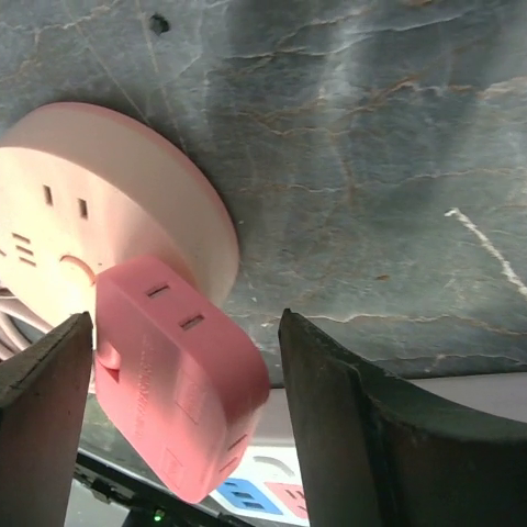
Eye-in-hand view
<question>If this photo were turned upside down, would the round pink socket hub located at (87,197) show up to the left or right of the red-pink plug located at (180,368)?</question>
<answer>right</answer>
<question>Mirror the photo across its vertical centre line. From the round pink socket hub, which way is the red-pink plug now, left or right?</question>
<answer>left</answer>
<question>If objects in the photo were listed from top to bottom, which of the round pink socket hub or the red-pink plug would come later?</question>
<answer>the red-pink plug</answer>
